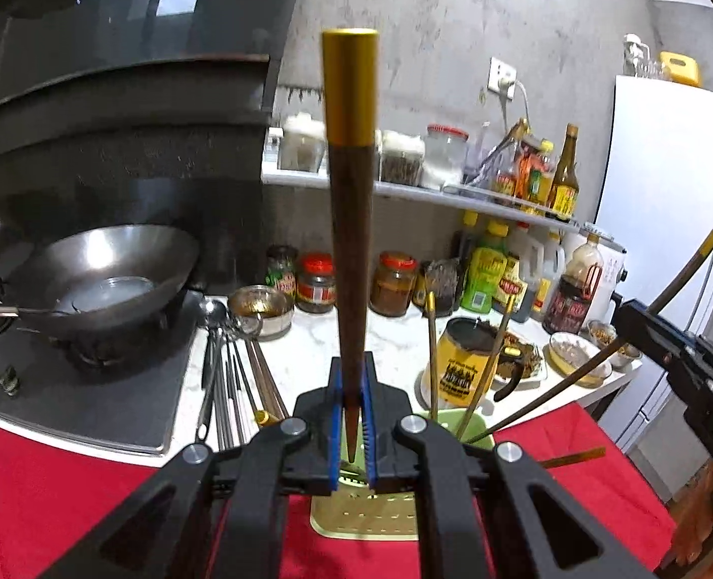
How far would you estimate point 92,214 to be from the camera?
0.467 meters

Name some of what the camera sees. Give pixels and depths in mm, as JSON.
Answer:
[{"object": "wok", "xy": [97, 280], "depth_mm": 437}, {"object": "chopstick", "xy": [350, 214], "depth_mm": 47}]

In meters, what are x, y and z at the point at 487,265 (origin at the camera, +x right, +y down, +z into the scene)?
(0.330, -0.060, 0.729)

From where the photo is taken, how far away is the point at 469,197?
573mm

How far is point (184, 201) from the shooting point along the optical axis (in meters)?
0.531

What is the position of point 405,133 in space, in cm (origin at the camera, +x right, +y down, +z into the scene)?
(10.6, -33.4, 60.2)

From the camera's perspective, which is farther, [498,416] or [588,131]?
[588,131]

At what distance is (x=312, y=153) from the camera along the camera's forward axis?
494mm

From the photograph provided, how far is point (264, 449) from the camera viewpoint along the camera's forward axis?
0.227 feet

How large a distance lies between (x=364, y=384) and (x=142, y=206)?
0.629 metres

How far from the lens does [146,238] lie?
0.494 m

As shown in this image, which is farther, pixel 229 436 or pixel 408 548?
pixel 229 436

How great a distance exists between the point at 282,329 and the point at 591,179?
42.42 inches

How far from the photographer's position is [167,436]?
0.297 m

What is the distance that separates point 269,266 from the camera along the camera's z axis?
0.604 metres

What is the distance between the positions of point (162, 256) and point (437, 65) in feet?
2.278

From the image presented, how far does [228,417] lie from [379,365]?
0.272 m

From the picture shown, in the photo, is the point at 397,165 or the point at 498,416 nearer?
the point at 498,416
